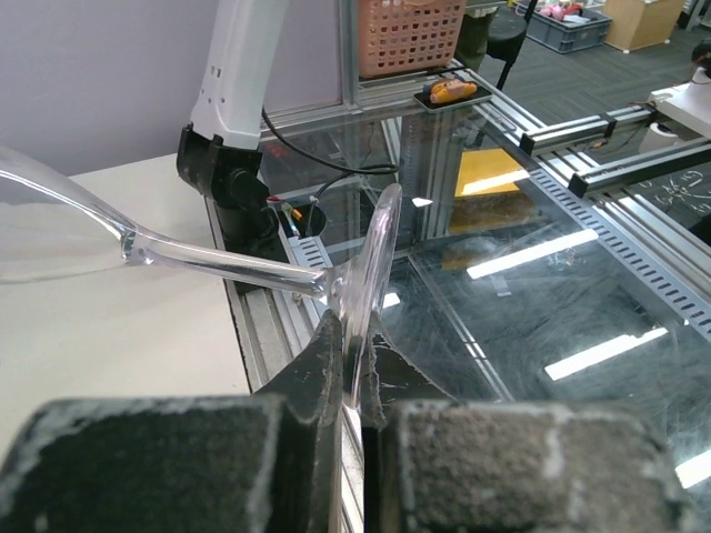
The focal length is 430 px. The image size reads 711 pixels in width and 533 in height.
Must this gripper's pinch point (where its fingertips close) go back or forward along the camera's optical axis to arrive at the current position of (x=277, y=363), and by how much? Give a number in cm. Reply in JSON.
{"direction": "forward", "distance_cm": 29.7}

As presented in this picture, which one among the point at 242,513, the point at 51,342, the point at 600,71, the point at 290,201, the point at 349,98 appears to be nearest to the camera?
the point at 242,513

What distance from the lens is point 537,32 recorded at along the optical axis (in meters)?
3.18

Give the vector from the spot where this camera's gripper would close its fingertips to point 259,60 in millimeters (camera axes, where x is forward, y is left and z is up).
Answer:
(270, 95, 221)

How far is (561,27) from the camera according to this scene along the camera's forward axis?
9.820 ft

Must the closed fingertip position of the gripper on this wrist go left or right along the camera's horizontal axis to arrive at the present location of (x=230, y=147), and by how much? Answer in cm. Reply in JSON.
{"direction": "left", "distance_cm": 13.1}

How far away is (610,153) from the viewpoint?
71.9 cm

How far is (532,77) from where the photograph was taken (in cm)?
276.2

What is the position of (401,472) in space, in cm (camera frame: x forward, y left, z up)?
(3.2, -0.3, -1.5)

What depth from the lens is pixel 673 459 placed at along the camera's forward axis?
0.37 metres

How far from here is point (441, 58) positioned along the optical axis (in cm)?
91.1

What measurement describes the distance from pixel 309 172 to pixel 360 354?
597 millimetres

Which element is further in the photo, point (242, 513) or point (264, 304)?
point (264, 304)

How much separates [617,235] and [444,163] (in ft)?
0.87

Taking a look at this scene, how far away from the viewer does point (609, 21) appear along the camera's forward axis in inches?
119.86

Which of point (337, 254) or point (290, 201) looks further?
point (290, 201)

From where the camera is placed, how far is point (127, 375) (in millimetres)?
440

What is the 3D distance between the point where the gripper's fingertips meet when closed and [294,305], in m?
0.36

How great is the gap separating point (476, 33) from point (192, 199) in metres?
1.22

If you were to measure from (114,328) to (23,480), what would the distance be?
1.693 ft

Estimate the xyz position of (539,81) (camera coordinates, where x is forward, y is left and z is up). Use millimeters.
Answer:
(2709, -1141, 1174)

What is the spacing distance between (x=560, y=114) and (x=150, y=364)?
8.448 ft

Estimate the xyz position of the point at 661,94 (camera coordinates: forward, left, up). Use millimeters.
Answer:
(731, -518, 295)

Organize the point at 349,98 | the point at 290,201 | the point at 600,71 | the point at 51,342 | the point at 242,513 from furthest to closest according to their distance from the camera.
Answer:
the point at 600,71, the point at 349,98, the point at 290,201, the point at 51,342, the point at 242,513

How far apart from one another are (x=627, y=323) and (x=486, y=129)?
1.374 ft

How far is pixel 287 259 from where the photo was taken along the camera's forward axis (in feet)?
1.77

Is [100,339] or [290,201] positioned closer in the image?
[100,339]
